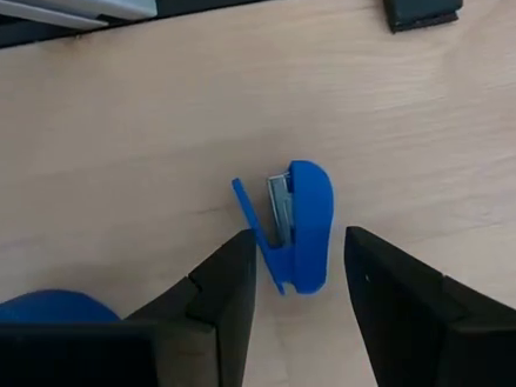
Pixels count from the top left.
Which way, right or left, would the blue stapler at (306, 205) travel in the picture if someone kicked it straight at the blue tape at (37, 306)? left
Which side of the blue tape at (37, 306) do I put my fingers on to slide it closer to the gripper, right or left, in the camera view? left
